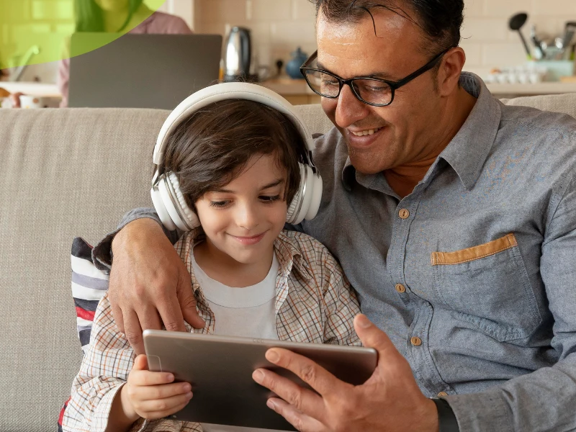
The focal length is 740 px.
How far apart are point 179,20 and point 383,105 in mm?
2100

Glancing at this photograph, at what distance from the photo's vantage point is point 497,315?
1.21 m

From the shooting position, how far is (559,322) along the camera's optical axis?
1.14 metres

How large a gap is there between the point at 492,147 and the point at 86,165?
2.73ft

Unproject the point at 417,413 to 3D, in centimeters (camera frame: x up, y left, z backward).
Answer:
(-26, -17, -96)

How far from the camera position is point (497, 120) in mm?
1307

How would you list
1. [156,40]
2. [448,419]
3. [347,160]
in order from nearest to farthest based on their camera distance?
1. [448,419]
2. [347,160]
3. [156,40]

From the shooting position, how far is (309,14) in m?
4.49

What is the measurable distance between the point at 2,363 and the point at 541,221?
3.48 feet

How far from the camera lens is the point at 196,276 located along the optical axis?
1278mm

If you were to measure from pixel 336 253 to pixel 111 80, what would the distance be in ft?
3.38

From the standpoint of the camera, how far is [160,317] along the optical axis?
1.14m

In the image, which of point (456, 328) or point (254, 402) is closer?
point (254, 402)

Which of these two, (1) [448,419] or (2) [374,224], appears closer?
(1) [448,419]

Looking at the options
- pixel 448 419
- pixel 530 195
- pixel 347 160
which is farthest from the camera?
pixel 347 160

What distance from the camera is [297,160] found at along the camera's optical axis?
4.20 ft

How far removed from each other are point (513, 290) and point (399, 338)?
22cm

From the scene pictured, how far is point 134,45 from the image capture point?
2071 millimetres

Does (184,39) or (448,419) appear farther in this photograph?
(184,39)

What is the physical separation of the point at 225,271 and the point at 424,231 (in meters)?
0.35

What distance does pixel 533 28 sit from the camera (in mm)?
4323

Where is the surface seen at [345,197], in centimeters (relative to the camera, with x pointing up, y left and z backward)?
(4, -11, -141)

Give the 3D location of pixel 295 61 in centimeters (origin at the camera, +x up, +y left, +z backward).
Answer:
(91, -5, -437)
